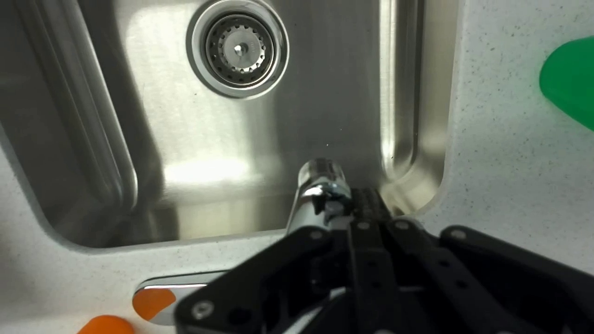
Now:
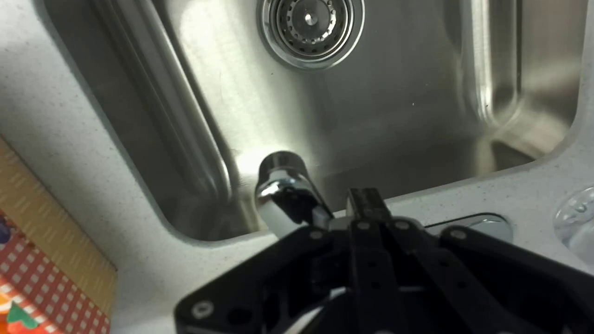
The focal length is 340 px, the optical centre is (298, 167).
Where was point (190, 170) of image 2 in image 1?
[97, 174]
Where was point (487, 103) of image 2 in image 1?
[391, 155]
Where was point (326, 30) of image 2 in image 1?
[256, 63]
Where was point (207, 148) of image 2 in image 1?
[119, 155]
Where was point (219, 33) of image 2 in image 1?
[147, 47]
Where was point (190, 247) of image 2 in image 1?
[67, 250]
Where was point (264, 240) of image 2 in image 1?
[144, 254]
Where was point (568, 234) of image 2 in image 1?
hidden
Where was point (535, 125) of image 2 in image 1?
[420, 183]
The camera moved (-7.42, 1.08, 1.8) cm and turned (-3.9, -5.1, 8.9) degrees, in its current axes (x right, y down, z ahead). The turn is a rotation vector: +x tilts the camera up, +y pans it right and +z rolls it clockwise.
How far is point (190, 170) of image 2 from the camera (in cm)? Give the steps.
Same point in image 1: (97, 174)
Lens distortion: small
With the camera's turn undone = (97, 174) rotated by (3.9, 5.1, -8.9) degrees = (138, 178)
Shift in x = 138 - 190 = -52 px
Pixels from centre = 138 - 298 = -160 px
Depth = (focal length × move right - pixels from centre × move ahead) / shift = (340 × (-7.42) - (-160) × 1.8) / (-52) = (-2522.8 - (-288)) / (-52) = -2234.8 / (-52) = 43.0 cm
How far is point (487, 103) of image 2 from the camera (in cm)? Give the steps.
Same point in image 1: (391, 155)
Lens distortion: small
With the camera's turn undone = (391, 155) rotated by (3.9, 5.1, -8.9) degrees = (420, 114)
Shift in x = 420 - 487 = -67 px
Pixels from centre = 420 - 298 = 122 px
Depth = (focal length × move right - pixels from centre × move ahead) / shift = (340 × (-7.42) - 122 × 1.8) / (-67) = (-2522.8 - 219.6) / (-67) = -2742.4 / (-67) = 40.9 cm
